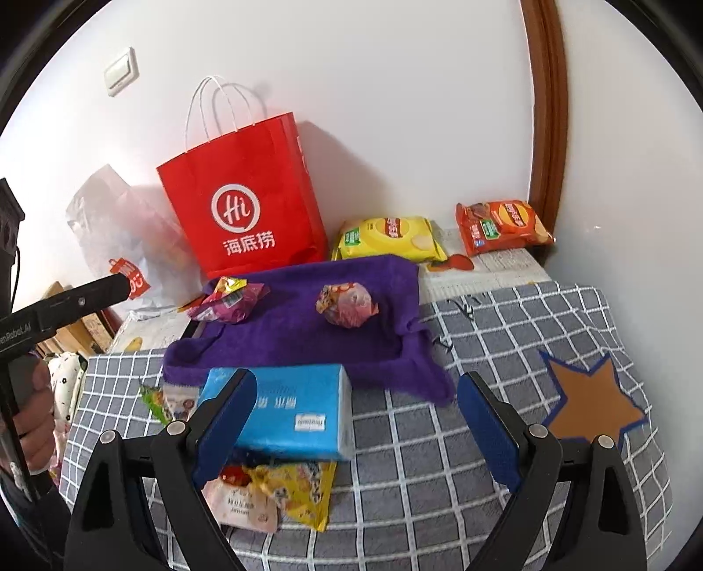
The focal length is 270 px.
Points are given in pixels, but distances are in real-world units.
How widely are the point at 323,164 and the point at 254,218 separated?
161 mm

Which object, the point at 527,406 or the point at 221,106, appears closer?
the point at 527,406

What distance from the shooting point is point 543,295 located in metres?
0.338

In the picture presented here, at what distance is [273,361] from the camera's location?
332 mm

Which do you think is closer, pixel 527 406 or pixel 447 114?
pixel 527 406

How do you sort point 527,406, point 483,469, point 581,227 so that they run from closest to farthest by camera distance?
1. point 483,469
2. point 527,406
3. point 581,227

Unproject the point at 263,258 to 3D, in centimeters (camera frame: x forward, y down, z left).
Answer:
(43.6, -6.8, 15.8)

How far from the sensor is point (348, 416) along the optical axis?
241 mm

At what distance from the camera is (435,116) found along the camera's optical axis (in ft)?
1.262

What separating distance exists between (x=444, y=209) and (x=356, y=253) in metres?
0.219

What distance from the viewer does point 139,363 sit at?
348 millimetres

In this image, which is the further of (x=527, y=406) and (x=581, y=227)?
(x=581, y=227)

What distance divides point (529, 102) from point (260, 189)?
0.528m

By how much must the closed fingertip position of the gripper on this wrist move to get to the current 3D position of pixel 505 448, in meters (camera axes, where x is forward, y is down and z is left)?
(-0.066, 0.008, -0.044)

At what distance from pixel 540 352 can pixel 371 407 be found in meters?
0.216

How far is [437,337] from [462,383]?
0.738 feet

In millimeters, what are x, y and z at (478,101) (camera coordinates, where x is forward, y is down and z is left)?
(358, -359, -221)

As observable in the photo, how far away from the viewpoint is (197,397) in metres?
0.229

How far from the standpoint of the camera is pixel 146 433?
0.845 feet

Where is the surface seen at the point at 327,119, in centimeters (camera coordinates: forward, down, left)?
(38.5, -30.4, 5.1)

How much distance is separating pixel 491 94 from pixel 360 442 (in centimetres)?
57.9

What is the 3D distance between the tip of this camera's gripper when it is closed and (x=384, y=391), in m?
0.168

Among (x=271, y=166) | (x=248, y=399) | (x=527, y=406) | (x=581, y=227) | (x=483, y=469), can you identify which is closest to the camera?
(x=248, y=399)

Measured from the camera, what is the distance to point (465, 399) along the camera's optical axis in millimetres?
98

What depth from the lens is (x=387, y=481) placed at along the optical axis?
20.6 cm

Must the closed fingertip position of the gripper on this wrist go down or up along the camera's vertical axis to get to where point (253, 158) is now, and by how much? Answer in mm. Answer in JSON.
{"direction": "up", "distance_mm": 232}

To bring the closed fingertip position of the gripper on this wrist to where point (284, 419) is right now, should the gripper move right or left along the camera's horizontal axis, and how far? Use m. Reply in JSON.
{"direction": "left", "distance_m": 0.064}
